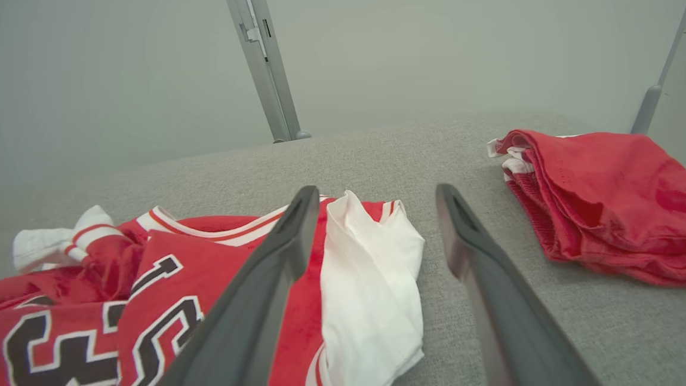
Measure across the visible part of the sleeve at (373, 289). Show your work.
Actual size ≈ 5.6 cm
Edges: (321, 288), (417, 290)
Apparent size = √((417 − 321)² + (290 − 288)²) = 96 px
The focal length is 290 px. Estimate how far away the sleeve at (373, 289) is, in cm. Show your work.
Distance from the camera = focal length × actual size / apparent size = 290 × 5.6 / 96 = 16.9 cm
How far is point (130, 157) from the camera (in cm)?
71.9
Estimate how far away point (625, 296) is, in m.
0.179
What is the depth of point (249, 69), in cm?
64.1
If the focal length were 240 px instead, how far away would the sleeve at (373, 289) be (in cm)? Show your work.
Distance from the camera = focal length × actual size / apparent size = 240 × 5.6 / 96 = 14.0 cm
